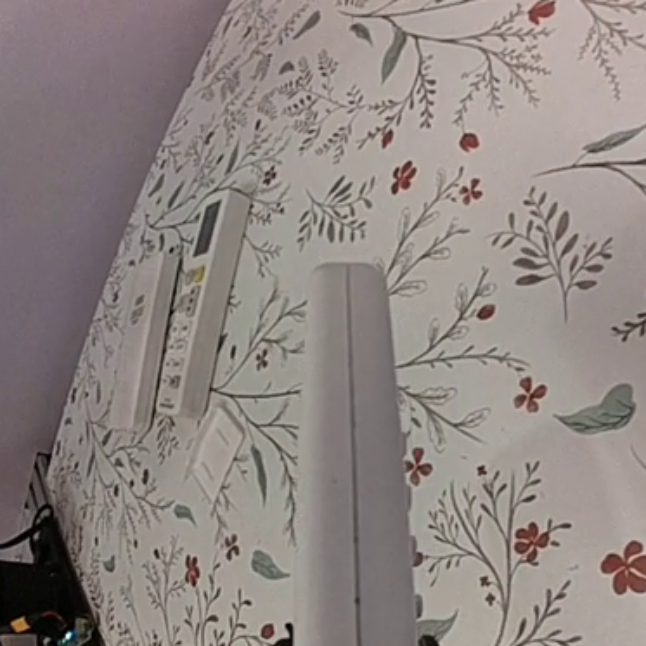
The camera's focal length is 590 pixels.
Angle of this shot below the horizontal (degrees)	37
